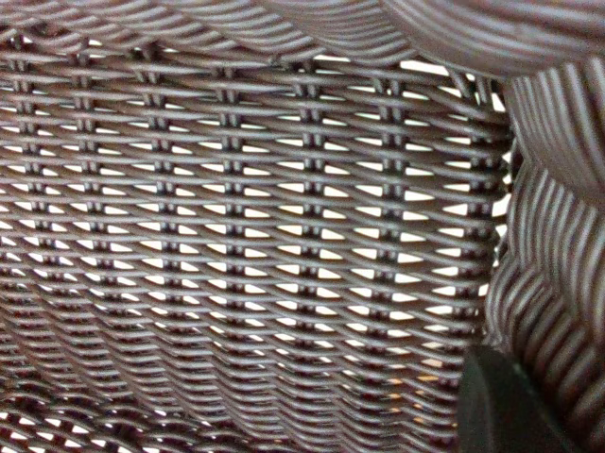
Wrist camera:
Q: How far off is point [513, 424] from whoever took this picture?
A: Estimated at 94 millimeters.
